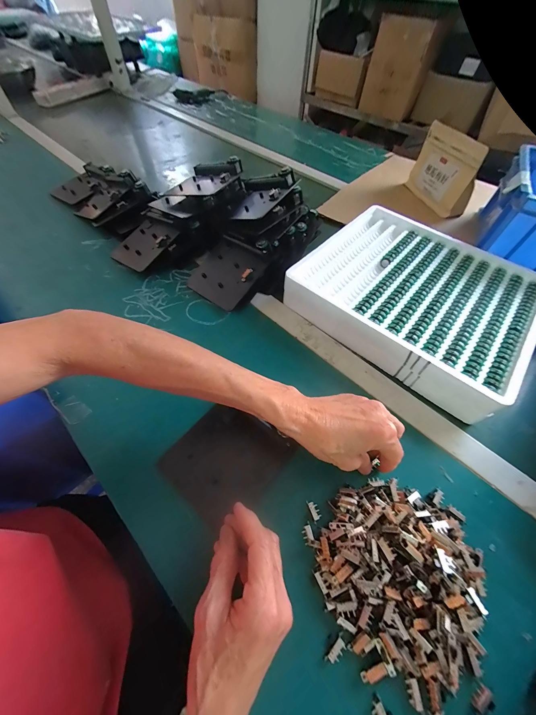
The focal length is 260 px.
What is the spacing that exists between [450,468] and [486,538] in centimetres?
6.7

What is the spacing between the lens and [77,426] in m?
0.310

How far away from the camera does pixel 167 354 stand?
0.220m

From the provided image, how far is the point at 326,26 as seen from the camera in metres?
1.517

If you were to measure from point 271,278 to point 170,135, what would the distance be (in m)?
0.833

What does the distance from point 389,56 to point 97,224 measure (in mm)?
1785

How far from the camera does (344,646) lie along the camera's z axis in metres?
0.209

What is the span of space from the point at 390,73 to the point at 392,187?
4.173 feet

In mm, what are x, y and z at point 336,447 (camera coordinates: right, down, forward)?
(60, 80, 228)

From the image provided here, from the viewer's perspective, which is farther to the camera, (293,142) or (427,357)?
(293,142)

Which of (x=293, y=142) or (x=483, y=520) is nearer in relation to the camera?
(x=483, y=520)

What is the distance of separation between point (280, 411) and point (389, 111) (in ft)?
6.819

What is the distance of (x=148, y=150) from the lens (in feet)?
2.977

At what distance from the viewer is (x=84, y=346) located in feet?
0.678

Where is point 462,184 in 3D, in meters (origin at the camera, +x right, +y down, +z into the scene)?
(0.413, -0.366, 0.546)

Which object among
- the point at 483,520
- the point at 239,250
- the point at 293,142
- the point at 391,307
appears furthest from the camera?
the point at 293,142

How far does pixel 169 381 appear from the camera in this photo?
22.5 centimetres

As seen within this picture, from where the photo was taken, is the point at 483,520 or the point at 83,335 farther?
the point at 483,520

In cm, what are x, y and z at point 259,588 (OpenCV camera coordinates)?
(-0.6, 16.3, 18.2)

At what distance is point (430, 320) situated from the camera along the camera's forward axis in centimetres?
35.8

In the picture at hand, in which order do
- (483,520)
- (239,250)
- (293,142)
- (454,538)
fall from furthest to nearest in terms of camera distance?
(293,142), (239,250), (483,520), (454,538)

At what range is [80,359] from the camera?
0.673 ft

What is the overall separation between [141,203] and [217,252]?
0.213 meters
